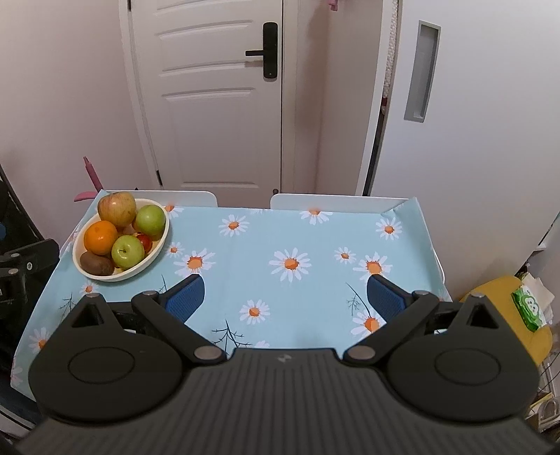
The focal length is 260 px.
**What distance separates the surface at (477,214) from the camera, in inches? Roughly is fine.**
around 23 inches

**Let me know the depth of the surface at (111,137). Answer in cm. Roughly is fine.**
around 104 centimeters

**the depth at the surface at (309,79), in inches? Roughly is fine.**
around 44 inches

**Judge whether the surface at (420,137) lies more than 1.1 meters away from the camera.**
no

